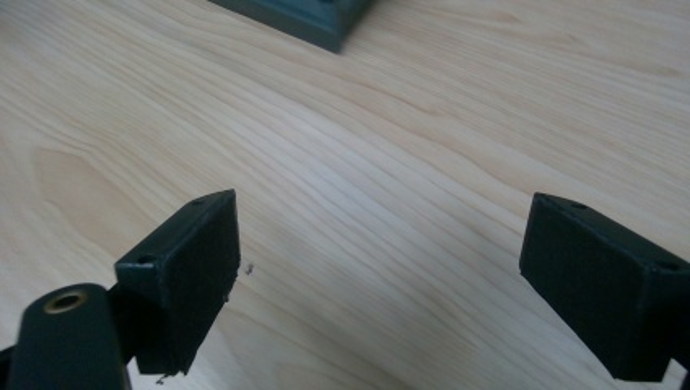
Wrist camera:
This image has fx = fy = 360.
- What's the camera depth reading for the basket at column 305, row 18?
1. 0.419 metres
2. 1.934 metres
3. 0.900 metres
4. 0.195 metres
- 4
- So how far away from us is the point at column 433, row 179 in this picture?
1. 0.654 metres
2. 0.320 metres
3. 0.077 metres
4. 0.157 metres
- 4
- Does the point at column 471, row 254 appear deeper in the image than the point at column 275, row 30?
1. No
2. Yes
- 1
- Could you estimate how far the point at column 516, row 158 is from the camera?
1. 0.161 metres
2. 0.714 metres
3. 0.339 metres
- 1
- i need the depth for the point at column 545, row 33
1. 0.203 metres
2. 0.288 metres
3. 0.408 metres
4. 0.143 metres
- 1
